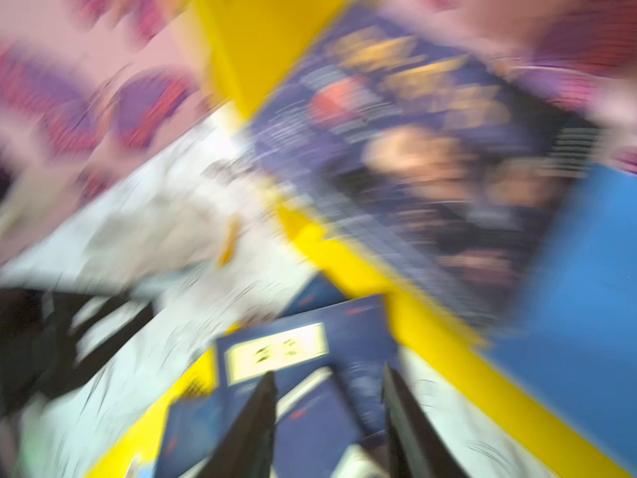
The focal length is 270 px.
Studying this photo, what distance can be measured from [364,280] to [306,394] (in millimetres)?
141

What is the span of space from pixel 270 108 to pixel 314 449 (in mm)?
280

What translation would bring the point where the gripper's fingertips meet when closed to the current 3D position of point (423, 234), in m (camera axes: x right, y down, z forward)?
(0.061, -0.052, 0.069)

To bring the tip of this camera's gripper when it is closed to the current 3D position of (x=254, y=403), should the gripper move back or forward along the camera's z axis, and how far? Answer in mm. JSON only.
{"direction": "back", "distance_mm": 17}

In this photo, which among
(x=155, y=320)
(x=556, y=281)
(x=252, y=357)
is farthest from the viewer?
(x=155, y=320)

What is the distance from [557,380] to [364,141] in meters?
0.188

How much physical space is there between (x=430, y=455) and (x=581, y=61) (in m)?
0.486

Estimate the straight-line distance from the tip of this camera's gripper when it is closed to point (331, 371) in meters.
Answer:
0.198

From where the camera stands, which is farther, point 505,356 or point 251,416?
point 505,356

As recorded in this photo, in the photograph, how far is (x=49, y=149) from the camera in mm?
449

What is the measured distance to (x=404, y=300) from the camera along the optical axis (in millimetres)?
328

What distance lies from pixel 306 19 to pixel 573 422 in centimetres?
30.5

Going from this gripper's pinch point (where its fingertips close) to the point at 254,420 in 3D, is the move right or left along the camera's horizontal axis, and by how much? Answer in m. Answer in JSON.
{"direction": "left", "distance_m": 0.021}

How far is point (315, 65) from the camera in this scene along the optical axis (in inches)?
8.20

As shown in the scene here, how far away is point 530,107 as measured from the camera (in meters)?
0.171

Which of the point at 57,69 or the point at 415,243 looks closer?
the point at 415,243

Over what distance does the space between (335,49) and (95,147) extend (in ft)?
1.638

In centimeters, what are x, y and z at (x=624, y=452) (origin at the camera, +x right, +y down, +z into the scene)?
(17.1, 11.1, 14.5)

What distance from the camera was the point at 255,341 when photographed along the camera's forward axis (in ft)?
0.942

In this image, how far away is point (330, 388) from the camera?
0.265 metres

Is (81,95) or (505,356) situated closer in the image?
(505,356)

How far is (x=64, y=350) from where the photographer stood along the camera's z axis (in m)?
0.178

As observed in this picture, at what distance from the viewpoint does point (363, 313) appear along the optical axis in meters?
0.302

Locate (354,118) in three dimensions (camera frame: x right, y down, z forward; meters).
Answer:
(0.026, -0.081, 0.191)

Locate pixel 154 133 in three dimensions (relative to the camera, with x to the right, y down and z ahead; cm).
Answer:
(-33.0, -19.9, 55.4)

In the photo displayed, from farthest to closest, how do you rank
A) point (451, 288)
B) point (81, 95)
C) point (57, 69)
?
1. point (81, 95)
2. point (57, 69)
3. point (451, 288)

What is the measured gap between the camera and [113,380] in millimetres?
336
